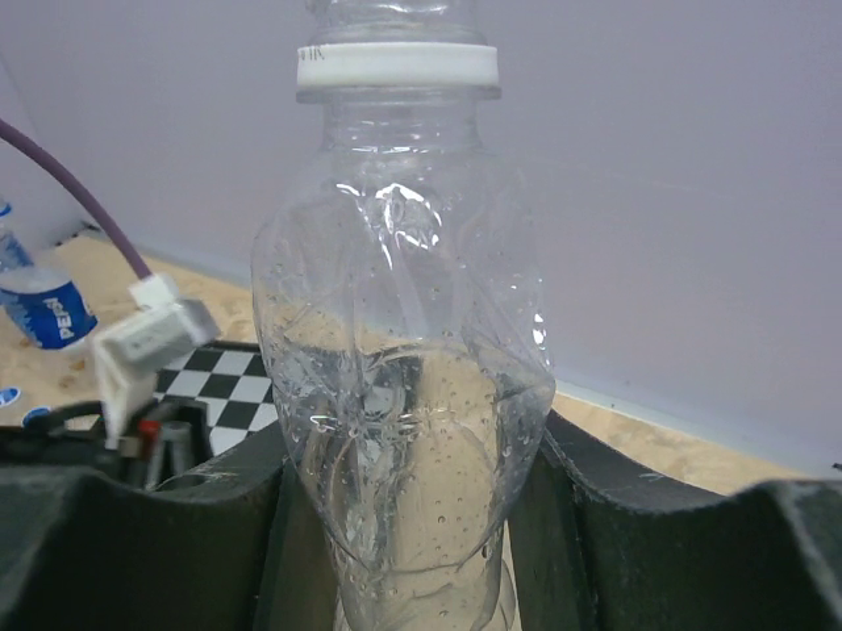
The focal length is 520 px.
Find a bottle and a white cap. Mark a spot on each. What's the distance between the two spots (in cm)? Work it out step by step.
Bottle: pixel (396, 279), depth ≈ 9.0 cm
White cap: pixel (366, 65), depth ≈ 8.0 cm
Difference across the image ≈ 3.3 cm
Depth difference = 9.0 − 8.0 = 1.0 cm
Straight-line distance = √(difference across the image² + depth difference²) = √(3.3² + 1.0²) = 3.4 cm
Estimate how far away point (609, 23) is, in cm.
38.1
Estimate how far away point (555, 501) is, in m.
0.08
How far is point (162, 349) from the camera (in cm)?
24.5
